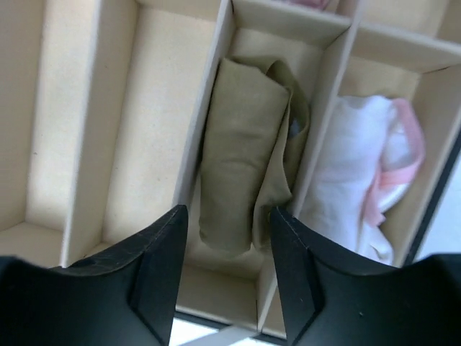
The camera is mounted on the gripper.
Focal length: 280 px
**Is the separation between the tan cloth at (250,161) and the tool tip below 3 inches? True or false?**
True

